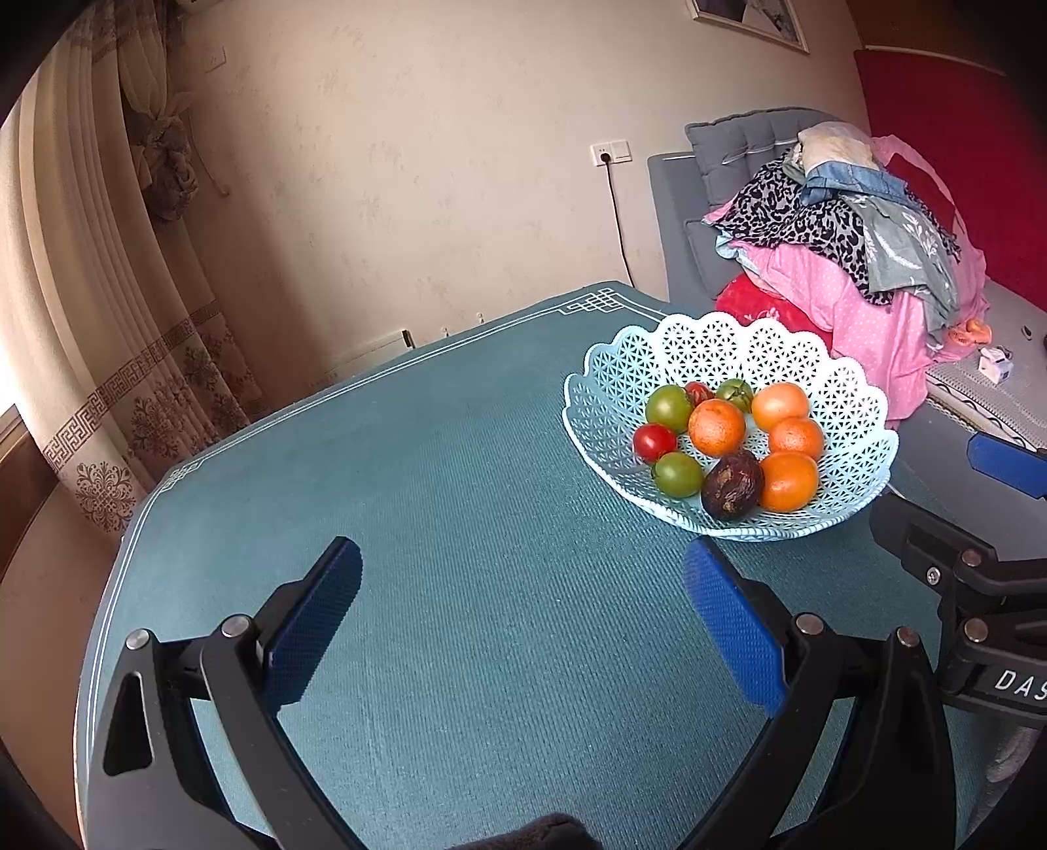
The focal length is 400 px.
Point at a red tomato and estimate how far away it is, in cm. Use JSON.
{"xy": [652, 441], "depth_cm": 24.2}
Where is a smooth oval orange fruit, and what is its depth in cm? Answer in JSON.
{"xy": [790, 473], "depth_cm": 18.3}
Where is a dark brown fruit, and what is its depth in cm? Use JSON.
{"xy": [732, 488], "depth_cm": 19.0}
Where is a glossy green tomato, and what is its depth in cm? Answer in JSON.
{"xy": [671, 408], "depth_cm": 25.5}
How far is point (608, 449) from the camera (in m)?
0.248
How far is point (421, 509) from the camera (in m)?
0.284
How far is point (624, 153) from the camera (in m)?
1.281
